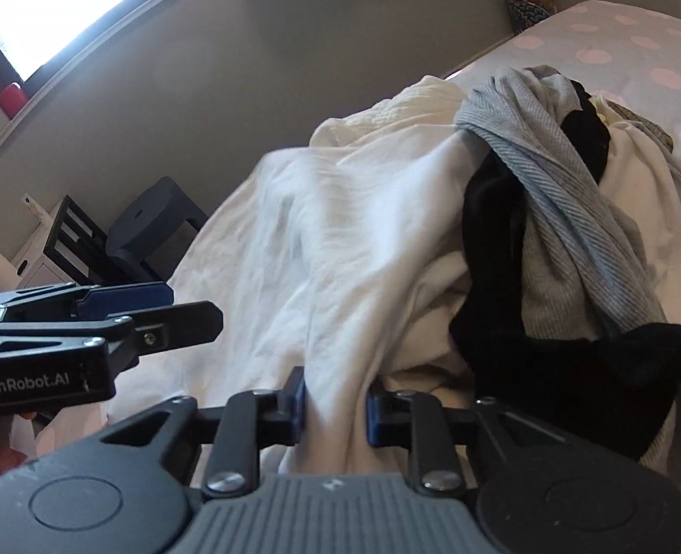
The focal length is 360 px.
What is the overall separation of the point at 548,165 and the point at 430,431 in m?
0.151

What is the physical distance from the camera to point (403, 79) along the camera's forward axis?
4.200ft

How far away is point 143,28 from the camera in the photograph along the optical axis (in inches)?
29.60

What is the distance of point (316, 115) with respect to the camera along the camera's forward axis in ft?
3.878

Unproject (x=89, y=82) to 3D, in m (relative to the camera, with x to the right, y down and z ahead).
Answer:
(-0.693, -0.550, 0.748)

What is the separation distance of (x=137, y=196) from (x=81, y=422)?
2.605 feet

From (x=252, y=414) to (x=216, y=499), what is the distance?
0.096ft

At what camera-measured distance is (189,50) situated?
0.855 meters

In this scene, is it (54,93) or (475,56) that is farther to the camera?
(475,56)

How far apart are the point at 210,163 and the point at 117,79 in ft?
1.342

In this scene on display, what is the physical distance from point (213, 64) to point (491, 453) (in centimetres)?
114.9

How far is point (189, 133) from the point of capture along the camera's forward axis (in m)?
0.987

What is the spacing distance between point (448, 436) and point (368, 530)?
3.3 centimetres

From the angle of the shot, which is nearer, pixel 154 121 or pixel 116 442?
pixel 116 442

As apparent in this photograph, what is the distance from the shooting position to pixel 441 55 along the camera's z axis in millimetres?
1303

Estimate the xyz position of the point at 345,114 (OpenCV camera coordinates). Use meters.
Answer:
(0.021, -0.581, 1.240)

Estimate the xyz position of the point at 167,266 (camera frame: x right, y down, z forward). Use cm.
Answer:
(-54.9, -3.5, 109.2)

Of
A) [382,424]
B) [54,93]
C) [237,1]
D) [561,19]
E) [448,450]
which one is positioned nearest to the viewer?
[448,450]

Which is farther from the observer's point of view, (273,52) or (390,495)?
(273,52)

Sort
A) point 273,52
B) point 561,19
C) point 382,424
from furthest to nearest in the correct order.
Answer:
point 273,52 > point 561,19 > point 382,424

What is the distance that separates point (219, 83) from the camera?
37.54 inches

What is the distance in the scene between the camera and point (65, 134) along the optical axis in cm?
77.6

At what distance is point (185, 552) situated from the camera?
3.8 cm
